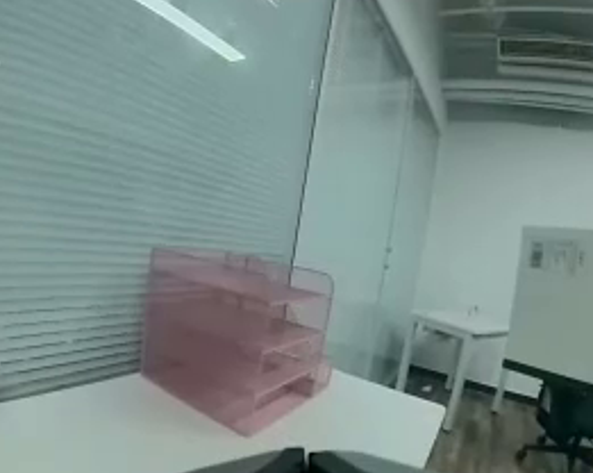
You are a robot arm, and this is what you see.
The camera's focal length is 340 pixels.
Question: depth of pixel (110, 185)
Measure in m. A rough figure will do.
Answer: Somewhere near 0.6 metres.

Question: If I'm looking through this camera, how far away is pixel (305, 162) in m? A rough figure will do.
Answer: 1.3 metres from the camera.

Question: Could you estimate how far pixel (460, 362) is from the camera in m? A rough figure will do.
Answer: That's 2.1 metres.

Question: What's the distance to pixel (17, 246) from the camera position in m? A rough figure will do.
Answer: 0.5 metres.

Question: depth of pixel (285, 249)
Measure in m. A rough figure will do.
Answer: I'd say 1.2 metres.

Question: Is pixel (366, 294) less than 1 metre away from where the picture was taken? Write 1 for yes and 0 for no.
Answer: 0

